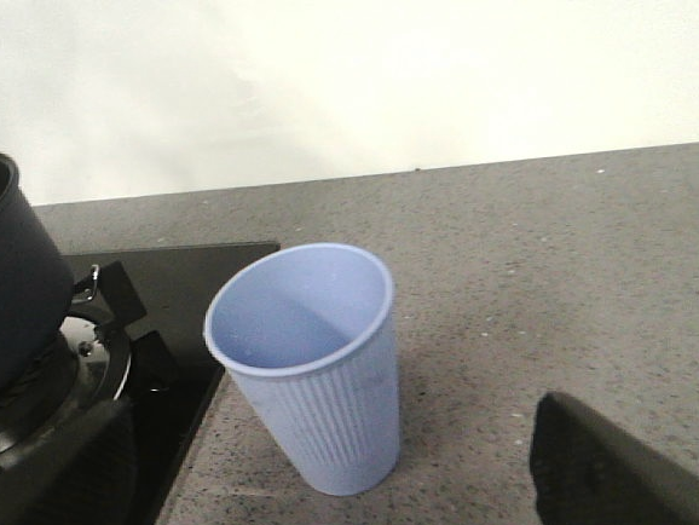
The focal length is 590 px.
left or right to line up w/ the light blue ribbed cup at x=300, y=326?
A: right
B: left
B
How far away from the fingertips is the pot at x=10, y=278?
A: 14.7 in
B: 7.0 in
C: 10.1 in
D: 21.3 in
C
Find the distance between the light blue ribbed cup at x=300, y=326 and the camera.
A: 11.8 in
B: 5.6 in
A
